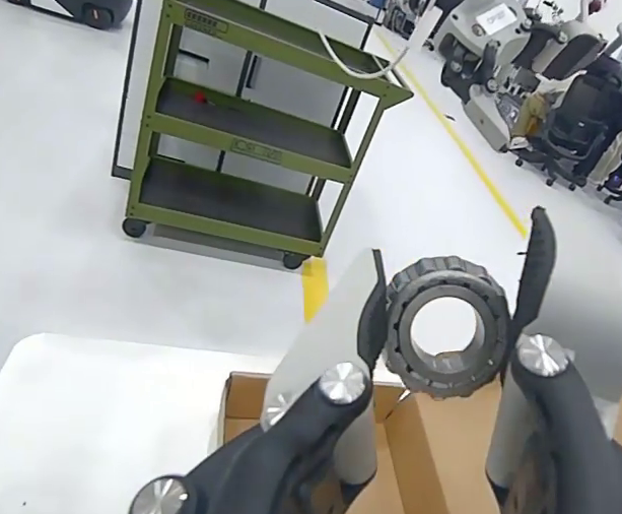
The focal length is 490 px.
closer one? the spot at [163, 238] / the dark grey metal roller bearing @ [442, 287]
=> The dark grey metal roller bearing @ [442, 287].
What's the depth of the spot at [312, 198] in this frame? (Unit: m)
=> Around 1.93 m.
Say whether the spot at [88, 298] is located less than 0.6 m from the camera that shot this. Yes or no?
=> No.
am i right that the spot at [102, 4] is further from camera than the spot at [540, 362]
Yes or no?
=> Yes.
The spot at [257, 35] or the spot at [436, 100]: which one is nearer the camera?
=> The spot at [257, 35].
